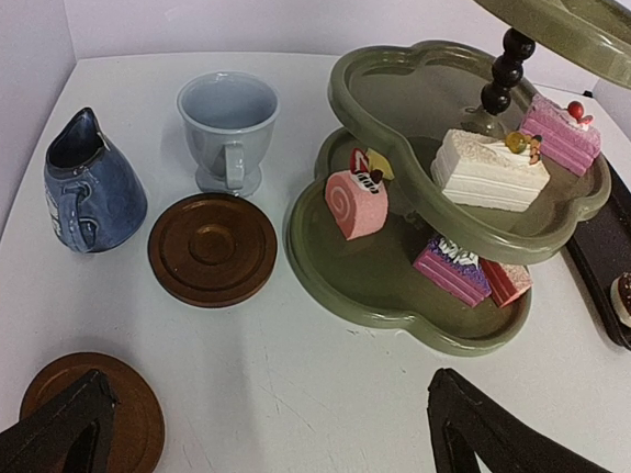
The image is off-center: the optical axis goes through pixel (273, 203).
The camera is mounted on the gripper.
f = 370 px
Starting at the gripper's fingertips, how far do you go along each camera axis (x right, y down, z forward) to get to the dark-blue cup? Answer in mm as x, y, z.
[-137, -68, 167]
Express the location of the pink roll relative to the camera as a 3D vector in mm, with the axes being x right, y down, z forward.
[70, 2, 310]
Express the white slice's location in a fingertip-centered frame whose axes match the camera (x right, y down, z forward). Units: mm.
[115, -71, 88]
